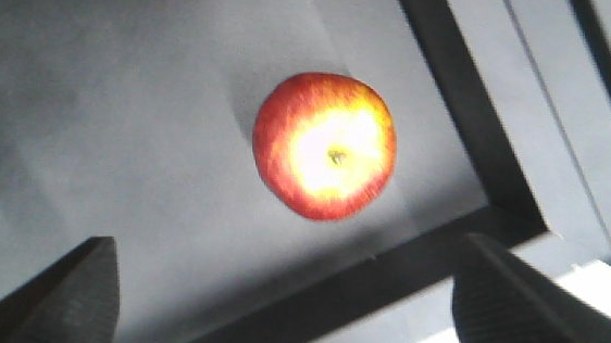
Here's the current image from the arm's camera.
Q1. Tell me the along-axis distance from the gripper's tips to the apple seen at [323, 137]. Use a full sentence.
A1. Ignoring sideways offset, the apple seen at [323, 137] is ahead of the fingertips along the gripper's pointing direction by 12.1 cm.

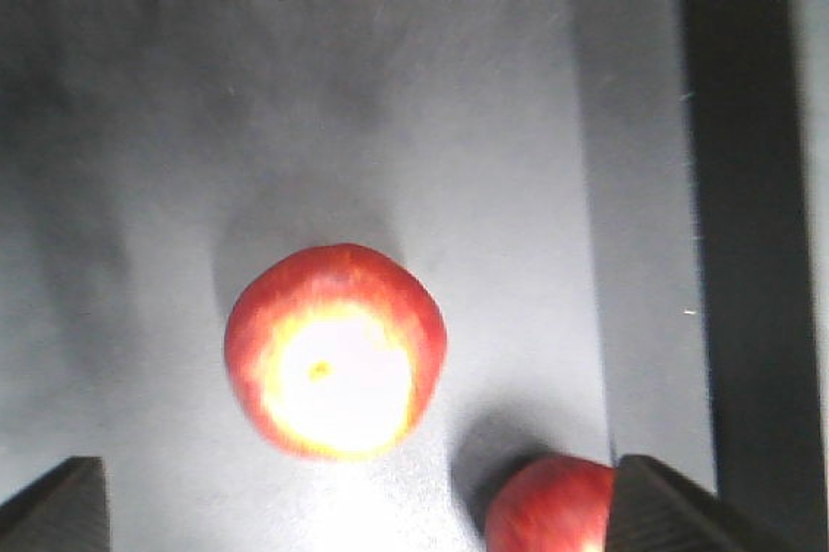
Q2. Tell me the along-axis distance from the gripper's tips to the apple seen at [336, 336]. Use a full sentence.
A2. Ignoring sideways offset, the apple seen at [336, 336] is ahead of the fingertips along the gripper's pointing direction by 10.0 cm.

